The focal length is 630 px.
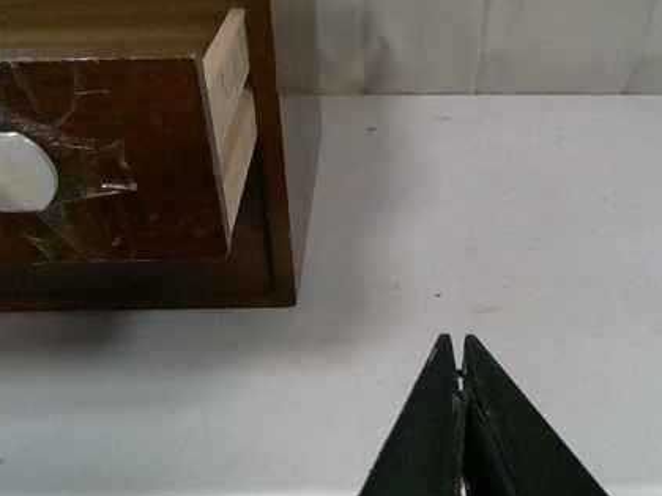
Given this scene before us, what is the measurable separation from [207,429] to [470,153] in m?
0.359

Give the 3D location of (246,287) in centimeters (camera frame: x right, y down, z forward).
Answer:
(-5.1, 2.4, 39.4)

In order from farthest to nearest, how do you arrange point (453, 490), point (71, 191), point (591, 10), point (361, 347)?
point (591, 10)
point (361, 347)
point (71, 191)
point (453, 490)

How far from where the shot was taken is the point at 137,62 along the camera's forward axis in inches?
7.74

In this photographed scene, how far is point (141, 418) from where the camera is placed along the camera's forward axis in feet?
1.120

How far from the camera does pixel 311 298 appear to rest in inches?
16.35

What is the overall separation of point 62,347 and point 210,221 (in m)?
0.203

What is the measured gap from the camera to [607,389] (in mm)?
337

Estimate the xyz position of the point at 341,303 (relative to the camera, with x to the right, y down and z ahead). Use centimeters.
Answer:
(0.7, 3.5, 40.9)

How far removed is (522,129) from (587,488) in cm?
58.8

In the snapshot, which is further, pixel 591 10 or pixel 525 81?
pixel 525 81

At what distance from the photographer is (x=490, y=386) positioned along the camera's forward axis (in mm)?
84

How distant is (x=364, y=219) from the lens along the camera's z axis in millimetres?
494

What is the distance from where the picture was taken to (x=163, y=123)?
0.210 m

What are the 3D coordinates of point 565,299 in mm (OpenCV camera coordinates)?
(153, 34, 401)

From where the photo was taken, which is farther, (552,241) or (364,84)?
(364,84)

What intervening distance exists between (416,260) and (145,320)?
0.600ft

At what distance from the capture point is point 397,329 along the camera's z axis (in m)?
0.386

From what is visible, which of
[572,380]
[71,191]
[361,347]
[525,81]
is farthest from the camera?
[525,81]

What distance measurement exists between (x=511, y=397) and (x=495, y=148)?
53.1 centimetres

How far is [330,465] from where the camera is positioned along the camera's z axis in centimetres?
31.1

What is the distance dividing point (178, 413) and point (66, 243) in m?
0.137
